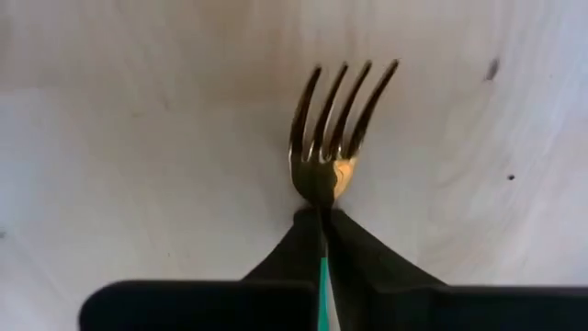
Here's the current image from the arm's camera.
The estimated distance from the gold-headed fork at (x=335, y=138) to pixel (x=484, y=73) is 4.8 cm.
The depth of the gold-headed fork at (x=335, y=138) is 8.8 cm.
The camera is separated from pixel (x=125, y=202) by 8.7 cm.
